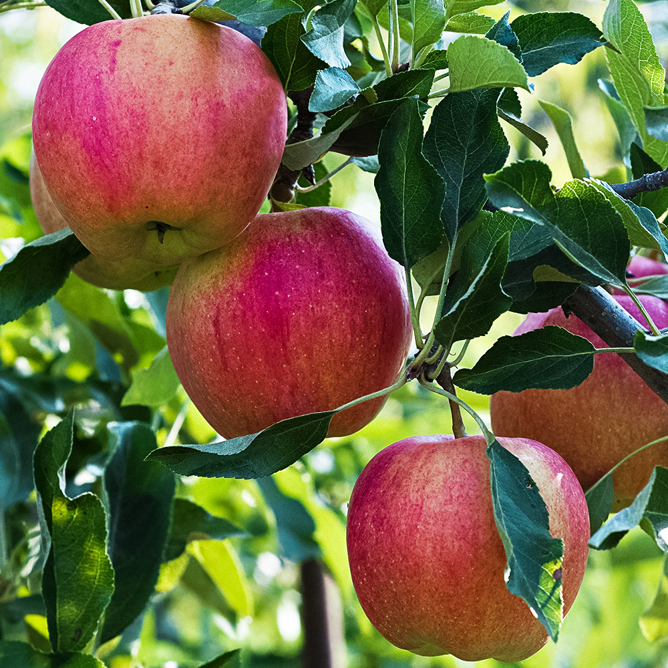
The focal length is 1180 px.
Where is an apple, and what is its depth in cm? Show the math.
Location: (159, 136)
Edge pixels: (59, 208), (265, 56)
Size in the image = sqrt((265 - 59)^2 + (208 - 56)^2) = 256 px
Real size ≈ 7.9 cm
Distance from the camera = focal length * real size / size in the image = 1180 * 7.9 / 256 = 36.4 cm
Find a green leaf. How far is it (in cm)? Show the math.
Location: (70, 548)
Edge pixels: (58, 424), (82, 648)
Size in the image = sqrt((82 - 58)^2 + (648 - 424)^2) = 225 px
Real size ≈ 8.3 cm
Distance from the camera = focal length * real size / size in the image = 1180 * 8.3 / 225 = 43.5 cm
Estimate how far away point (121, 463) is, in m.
0.51
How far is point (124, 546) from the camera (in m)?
0.50
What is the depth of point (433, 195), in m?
0.37
